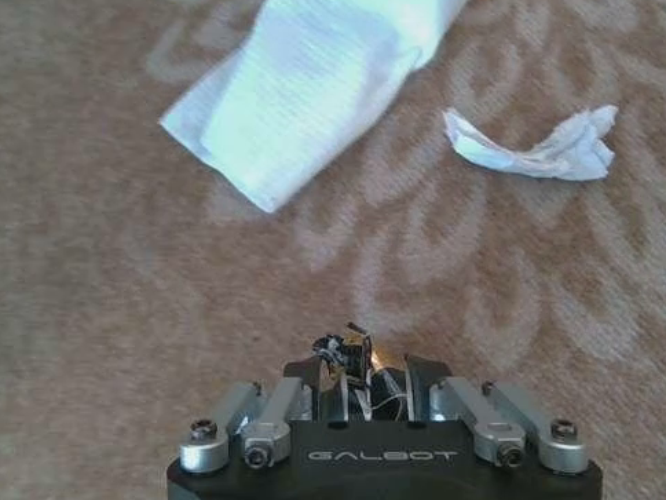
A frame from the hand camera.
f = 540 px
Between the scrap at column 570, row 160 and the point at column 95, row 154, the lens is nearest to the scrap at column 570, row 160.
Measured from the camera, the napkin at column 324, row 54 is 26.6 cm away.
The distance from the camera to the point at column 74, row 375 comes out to 26.1 cm.
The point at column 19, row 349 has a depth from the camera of 26.8 cm.
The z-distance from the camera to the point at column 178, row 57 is 30.5 cm.
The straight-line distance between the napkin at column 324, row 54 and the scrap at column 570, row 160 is 12.8 cm.
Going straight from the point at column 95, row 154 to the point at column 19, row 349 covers 10.8 cm.
